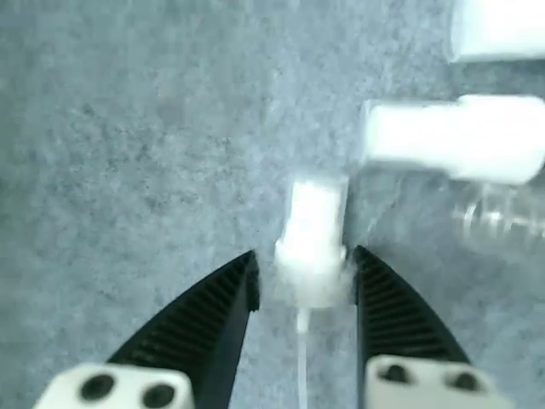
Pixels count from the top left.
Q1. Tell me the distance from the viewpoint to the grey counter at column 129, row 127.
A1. 4.9 inches.

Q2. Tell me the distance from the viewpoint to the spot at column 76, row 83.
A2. 4.8 inches.

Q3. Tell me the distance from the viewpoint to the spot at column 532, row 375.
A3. 5.6 inches.

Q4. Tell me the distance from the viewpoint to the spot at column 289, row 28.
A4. 4.2 inches.

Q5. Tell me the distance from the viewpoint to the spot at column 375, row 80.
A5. 4.3 inches.

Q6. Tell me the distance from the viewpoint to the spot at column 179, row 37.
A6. 4.4 inches.

